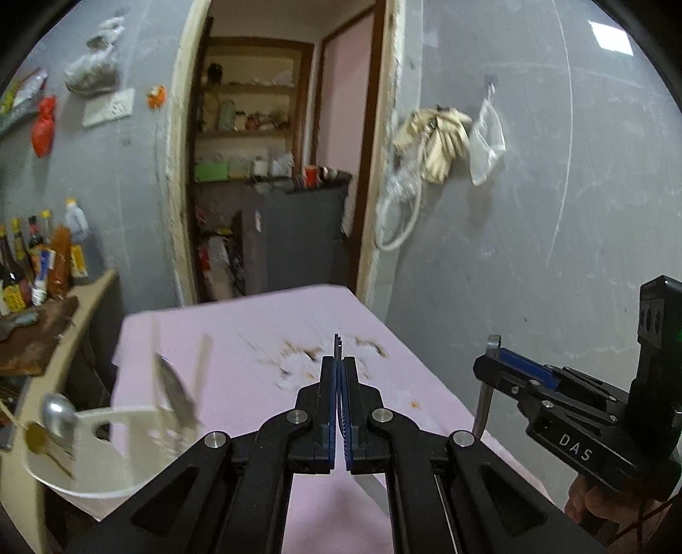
please estimate depth for point 548,390
No need to be exact. Tell me briefly.
Its depth is about 93 mm.
distance from camera to point 505,370? No need to be exact. Tell me briefly.
I'd say 129 mm.
Looking at this photo, what's the depth of point 328,299? No need to be exact. Tell me briefly.
About 552 mm.
Can you tell how far point 132,419 is from the camera? No need to be exact. Tell me briefly.
The camera is 144 mm from point 132,419.
how far behind point 157,240, depth-wise, is point 426,275? No need to be exact. Tell me briefly.
Roughly 299 mm farther from the camera.
the camera and point 266,351 less than 220 mm apart? Reply YES or NO.
NO
Please compute the straight-line distance between point 426,275 and point 548,390. No need to be exact. Tell me briefly.
Estimated: 894 mm.
